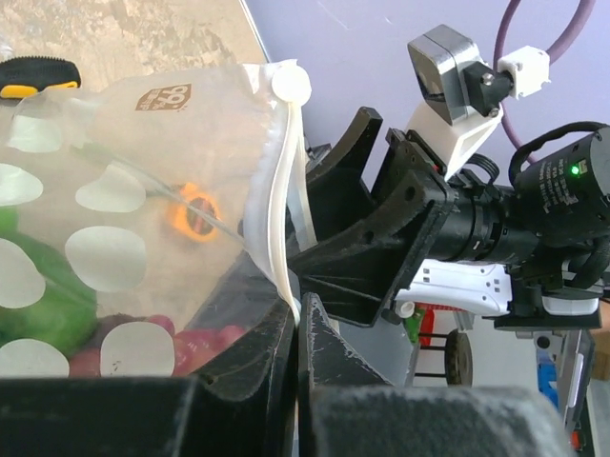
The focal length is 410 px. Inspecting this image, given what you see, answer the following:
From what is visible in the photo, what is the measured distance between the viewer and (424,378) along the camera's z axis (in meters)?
2.21

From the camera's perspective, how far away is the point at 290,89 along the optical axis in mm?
154

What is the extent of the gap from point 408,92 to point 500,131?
0.497ft

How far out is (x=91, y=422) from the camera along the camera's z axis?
0.03 metres

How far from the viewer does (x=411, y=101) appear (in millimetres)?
639

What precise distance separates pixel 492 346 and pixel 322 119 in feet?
8.12

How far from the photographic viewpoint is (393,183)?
242 millimetres

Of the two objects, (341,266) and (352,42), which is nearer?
(341,266)

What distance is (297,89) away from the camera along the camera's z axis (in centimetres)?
15.3

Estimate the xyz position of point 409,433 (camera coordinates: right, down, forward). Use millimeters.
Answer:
(8, 15, 30)

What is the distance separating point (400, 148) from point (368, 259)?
0.07 metres

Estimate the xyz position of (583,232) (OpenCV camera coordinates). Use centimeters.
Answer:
(15.8, 0.2, 22.5)

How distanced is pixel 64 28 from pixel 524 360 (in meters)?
2.98

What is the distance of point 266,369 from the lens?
77 millimetres

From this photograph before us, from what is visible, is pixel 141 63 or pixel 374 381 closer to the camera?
pixel 374 381

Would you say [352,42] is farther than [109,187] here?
Yes

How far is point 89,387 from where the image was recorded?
33 millimetres
